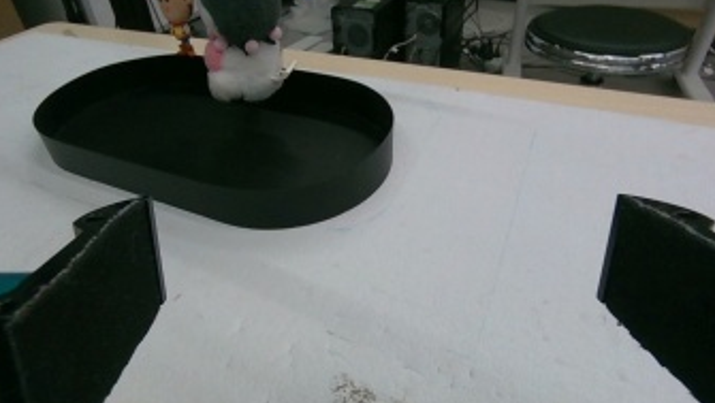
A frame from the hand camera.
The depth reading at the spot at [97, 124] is 38.9cm.
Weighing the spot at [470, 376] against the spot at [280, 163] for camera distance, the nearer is the spot at [470, 376].
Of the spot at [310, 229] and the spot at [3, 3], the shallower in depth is the spot at [310, 229].
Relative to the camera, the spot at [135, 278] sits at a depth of 7.9cm.
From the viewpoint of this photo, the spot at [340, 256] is 25.8cm away.
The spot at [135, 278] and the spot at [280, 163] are 25.2cm apart.
